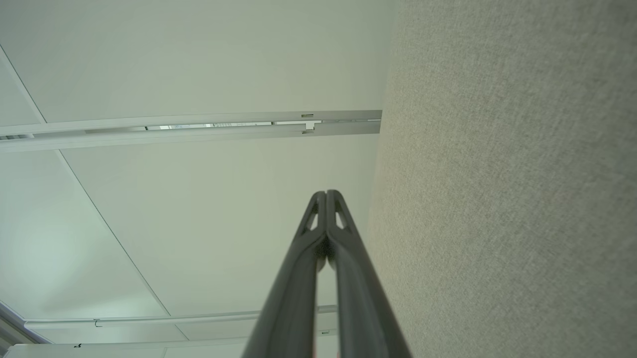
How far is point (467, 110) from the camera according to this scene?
192 mm

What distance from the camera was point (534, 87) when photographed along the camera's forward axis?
0.440 feet

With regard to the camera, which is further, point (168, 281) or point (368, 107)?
point (168, 281)

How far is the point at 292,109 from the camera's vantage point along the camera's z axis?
27.69 inches

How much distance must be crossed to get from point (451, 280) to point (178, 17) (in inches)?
29.33

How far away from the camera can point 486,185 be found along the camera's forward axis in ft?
0.569

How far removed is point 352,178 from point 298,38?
445mm

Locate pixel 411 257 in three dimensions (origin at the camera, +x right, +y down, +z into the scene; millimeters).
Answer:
(115, 96, 295)

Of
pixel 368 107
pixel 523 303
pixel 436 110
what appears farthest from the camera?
pixel 368 107

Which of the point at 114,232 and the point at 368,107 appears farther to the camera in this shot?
the point at 114,232

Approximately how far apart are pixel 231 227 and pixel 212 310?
54.5 cm

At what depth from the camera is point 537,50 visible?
131 millimetres

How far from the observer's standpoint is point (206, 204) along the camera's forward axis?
2.726 feet

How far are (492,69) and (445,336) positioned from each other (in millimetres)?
234

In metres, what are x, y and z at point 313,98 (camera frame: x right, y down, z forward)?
(-0.009, -0.227, 0.688)

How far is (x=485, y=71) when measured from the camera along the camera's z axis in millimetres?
171

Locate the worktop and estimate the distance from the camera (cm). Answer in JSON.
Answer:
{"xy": [498, 199], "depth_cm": 16.3}

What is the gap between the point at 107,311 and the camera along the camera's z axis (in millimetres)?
1087
